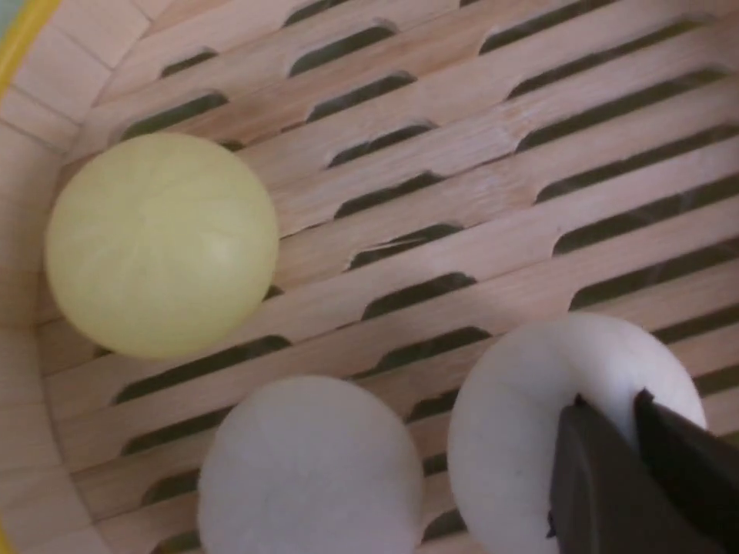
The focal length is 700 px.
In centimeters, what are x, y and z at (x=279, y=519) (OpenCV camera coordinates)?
(-1.9, 5.2, 14.8)

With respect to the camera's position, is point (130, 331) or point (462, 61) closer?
point (130, 331)

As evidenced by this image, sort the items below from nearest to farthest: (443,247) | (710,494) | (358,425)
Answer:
(710,494) < (358,425) < (443,247)

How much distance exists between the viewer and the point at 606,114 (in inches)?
7.50

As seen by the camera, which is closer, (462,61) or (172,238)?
(172,238)

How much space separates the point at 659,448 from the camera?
99 mm

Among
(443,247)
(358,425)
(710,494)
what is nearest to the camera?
(710,494)

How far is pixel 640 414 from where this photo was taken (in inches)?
4.17

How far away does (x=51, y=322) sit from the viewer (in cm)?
19.8

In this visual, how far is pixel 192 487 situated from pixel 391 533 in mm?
69

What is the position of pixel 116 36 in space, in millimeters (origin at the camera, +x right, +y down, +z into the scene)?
(-71, -68, 195)

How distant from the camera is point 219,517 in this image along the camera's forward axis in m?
0.155

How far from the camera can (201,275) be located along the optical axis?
169 millimetres

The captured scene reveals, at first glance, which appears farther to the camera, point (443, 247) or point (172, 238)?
point (443, 247)

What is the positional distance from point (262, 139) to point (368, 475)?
0.104 m

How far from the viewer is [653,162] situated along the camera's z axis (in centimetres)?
18.6

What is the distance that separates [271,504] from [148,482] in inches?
2.43

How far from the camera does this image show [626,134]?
189 mm

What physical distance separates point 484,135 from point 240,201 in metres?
0.070

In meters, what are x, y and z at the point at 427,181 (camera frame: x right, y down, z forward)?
(0.016, -0.026, 0.196)

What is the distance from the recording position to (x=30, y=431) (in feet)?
0.606

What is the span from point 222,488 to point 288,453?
19 millimetres

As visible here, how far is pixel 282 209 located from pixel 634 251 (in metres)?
0.095
